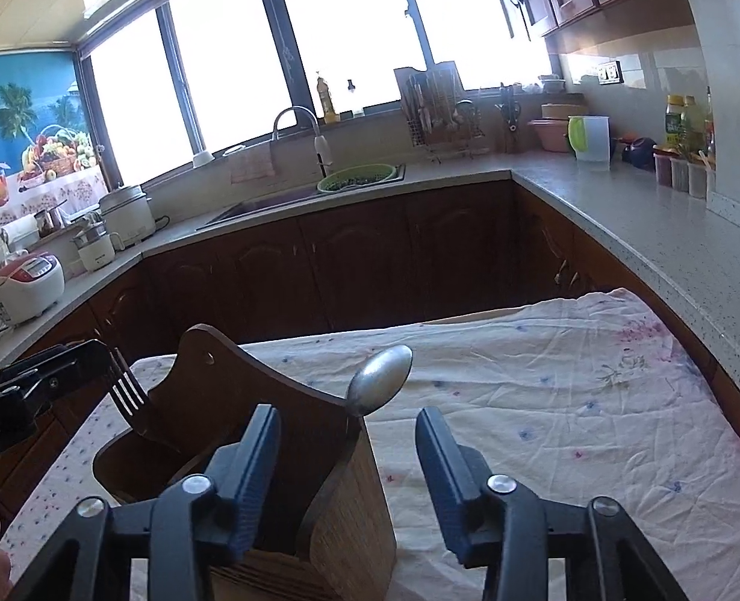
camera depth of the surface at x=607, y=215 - 544mm
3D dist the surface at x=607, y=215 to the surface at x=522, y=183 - 439mm
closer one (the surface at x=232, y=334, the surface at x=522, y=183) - the surface at x=522, y=183
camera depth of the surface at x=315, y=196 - 1286mm
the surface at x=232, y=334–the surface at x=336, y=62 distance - 1401mm
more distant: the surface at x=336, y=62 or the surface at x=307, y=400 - the surface at x=336, y=62
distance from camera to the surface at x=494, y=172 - 1066mm
